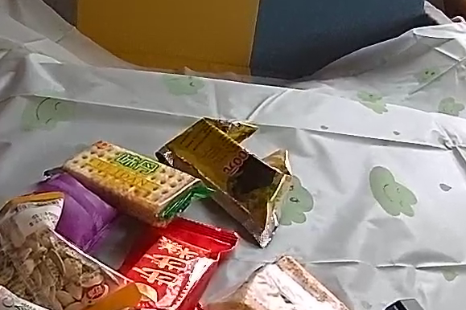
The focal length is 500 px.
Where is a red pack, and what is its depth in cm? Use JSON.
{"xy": [175, 260], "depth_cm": 29.7}
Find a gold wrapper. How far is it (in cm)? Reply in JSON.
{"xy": [247, 184], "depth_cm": 35.4}
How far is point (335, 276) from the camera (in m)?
0.315
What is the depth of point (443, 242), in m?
0.349
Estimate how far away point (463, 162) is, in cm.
44.9
